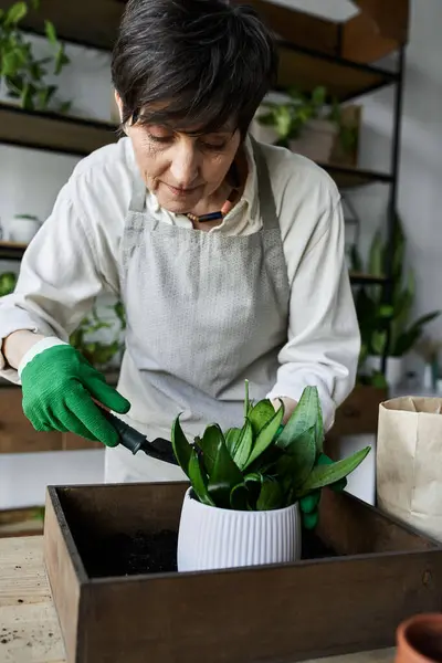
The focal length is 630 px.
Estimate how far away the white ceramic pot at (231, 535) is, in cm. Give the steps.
Endpoints: (178, 530), (301, 530)
Physical span ≈ 11.4 cm
Span in pixels = 301 - 178 = 123 px
Depth = focal length × physical span / span in pixels = 630 × 11.4 / 123 = 58.4 cm
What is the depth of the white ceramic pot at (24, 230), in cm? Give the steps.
Endpoints: (8, 226), (40, 226)
Physical span ≈ 9.4 cm
Span in pixels = 40 - 8 = 32 px
Depth = focal length × physical span / span in pixels = 630 × 9.4 / 32 = 185.1 cm
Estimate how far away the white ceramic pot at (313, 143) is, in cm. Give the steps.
Endpoints: (327, 119), (316, 162)
Physical span ≈ 16.1 cm
Span in pixels = √((327 - 316)² + (162 - 119)²) = 44 px
Depth = focal length × physical span / span in pixels = 630 × 16.1 / 44 = 230.5 cm
